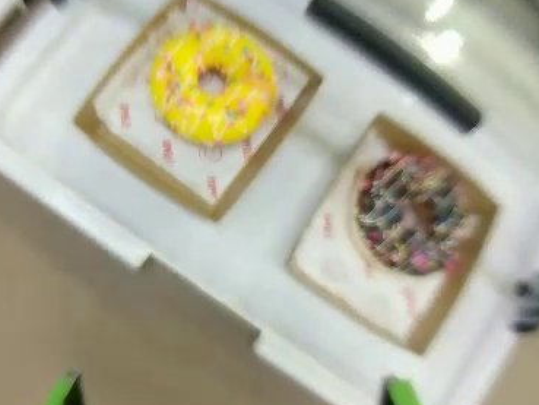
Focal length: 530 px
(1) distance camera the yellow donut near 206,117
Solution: ~36.0 cm
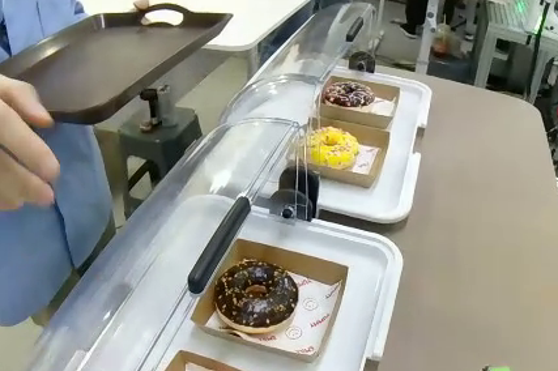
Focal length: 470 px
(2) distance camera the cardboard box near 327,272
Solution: ~55.7 cm
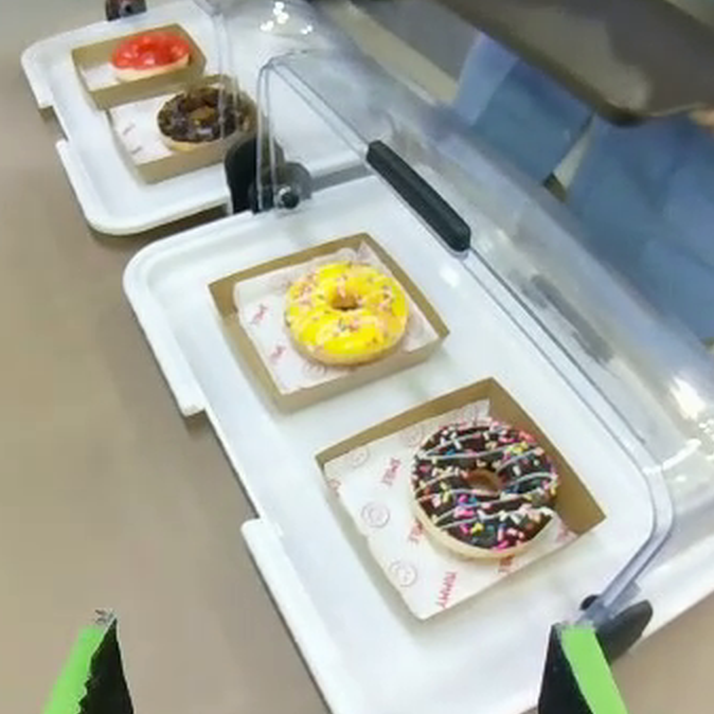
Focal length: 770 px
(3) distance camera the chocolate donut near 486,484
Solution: ~45.9 cm
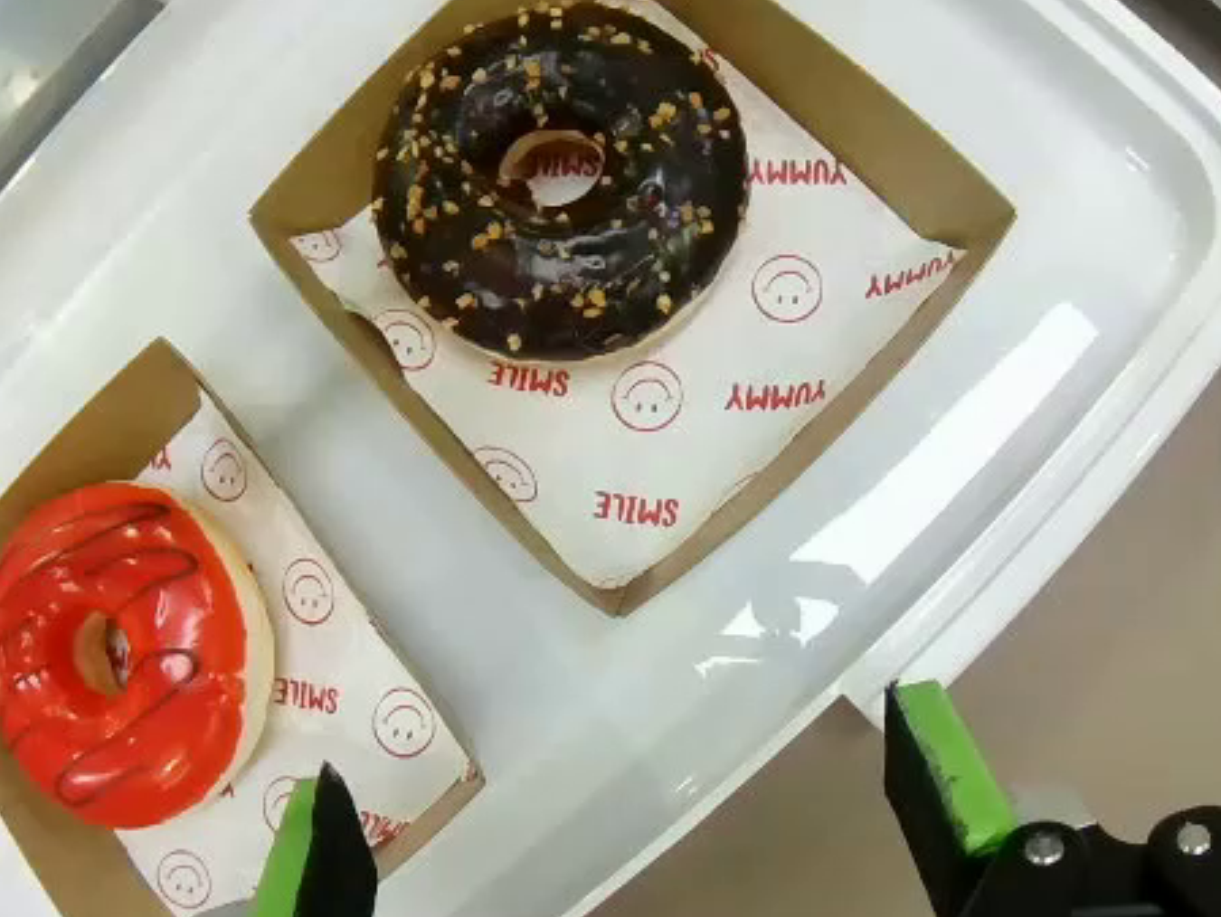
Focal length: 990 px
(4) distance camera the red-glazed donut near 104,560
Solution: ~24.4 cm
